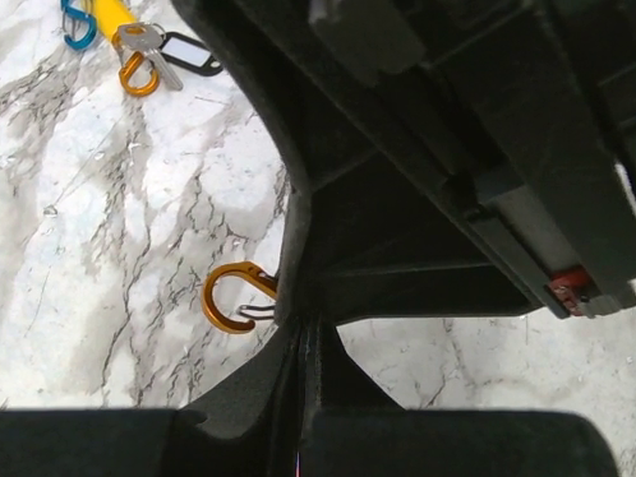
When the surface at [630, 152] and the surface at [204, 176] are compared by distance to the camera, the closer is the surface at [630, 152].
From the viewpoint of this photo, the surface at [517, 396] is 0.237 m away.
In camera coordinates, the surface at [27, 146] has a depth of 0.294 m.
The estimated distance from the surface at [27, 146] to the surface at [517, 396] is 0.301 m.
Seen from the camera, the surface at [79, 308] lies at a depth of 0.255 m.
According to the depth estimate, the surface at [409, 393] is 0.238 m from the camera.
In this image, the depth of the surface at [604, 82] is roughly 0.061 m.
